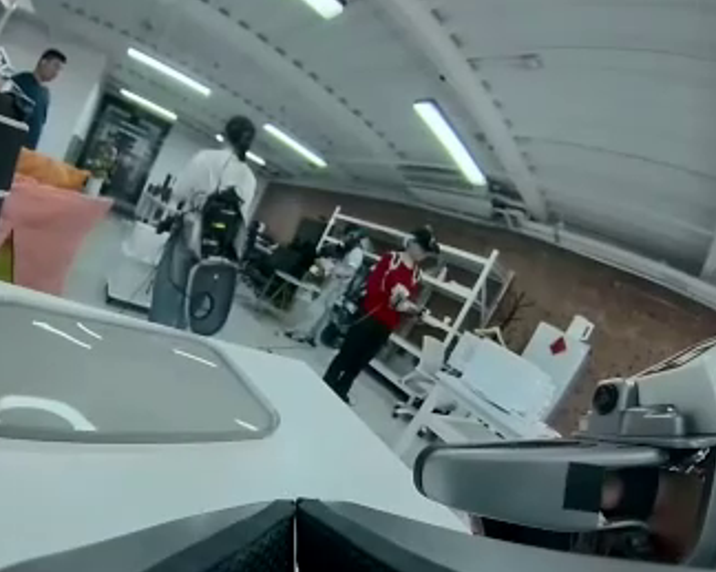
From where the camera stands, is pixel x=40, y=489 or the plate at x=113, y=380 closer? pixel x=40, y=489
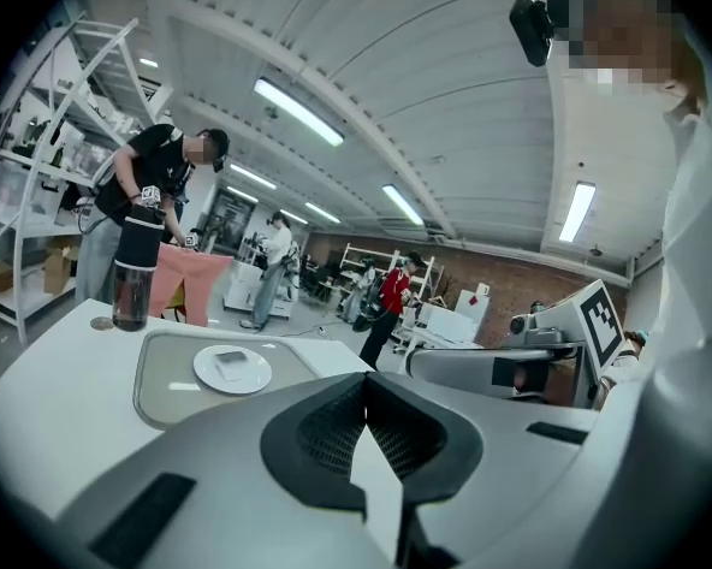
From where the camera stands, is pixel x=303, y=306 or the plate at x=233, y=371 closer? the plate at x=233, y=371
